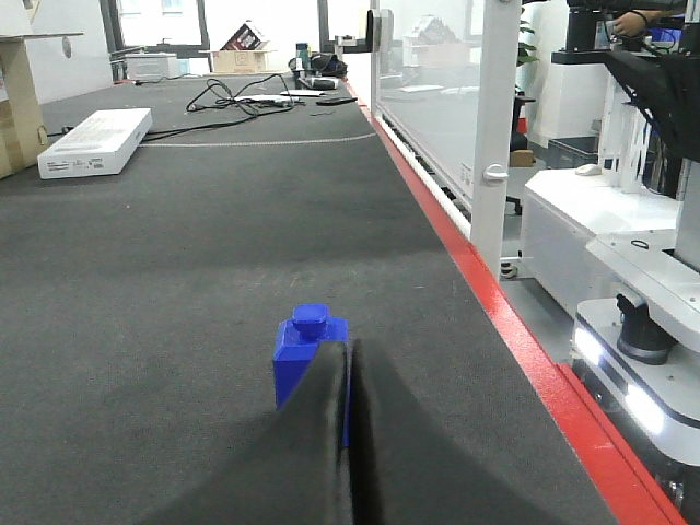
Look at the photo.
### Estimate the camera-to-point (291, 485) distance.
approx. 69mm

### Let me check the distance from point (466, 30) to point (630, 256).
approx. 781mm

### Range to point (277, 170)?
approx. 1051mm

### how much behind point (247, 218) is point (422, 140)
approx. 261mm

